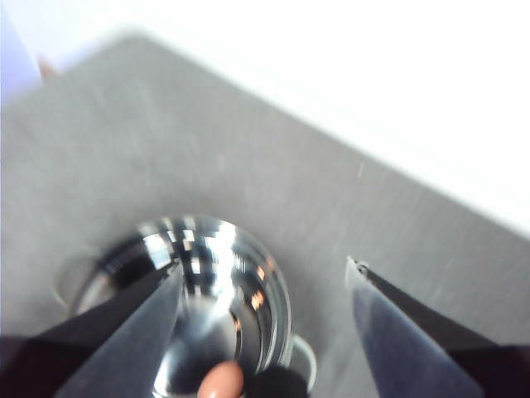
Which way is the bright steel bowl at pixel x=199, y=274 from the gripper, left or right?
left
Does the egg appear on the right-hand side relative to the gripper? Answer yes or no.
no
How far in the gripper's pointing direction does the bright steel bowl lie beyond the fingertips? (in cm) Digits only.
27.4
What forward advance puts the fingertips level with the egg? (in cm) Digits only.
17.9
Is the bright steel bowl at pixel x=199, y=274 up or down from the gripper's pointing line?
down
